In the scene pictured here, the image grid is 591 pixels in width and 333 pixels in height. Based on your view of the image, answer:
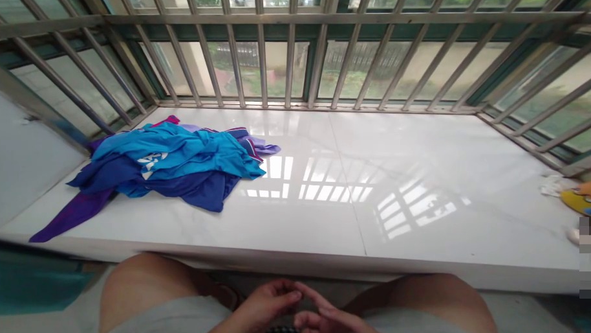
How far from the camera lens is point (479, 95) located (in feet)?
2.823

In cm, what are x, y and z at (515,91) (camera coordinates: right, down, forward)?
(88.7, -40.6, 84.8)

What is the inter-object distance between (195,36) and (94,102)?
1.418m

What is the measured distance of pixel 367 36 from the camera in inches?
22.95

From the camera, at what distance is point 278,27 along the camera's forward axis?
552 millimetres

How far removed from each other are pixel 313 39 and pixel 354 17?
6.01 inches

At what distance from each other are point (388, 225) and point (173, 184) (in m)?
1.809

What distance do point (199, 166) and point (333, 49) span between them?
0.748 metres

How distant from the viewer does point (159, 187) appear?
508 mm

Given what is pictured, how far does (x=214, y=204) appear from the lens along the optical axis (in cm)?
50.8

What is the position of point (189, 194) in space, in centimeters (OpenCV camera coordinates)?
(-28.0, 9.5, 52.7)

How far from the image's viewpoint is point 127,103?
0.696 metres

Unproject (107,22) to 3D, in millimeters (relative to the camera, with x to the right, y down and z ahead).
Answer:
(-584, -585, 471)

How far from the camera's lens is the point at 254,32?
579mm

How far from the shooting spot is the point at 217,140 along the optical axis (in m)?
0.564

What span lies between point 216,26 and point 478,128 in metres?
1.107

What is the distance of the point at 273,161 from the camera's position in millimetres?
1319
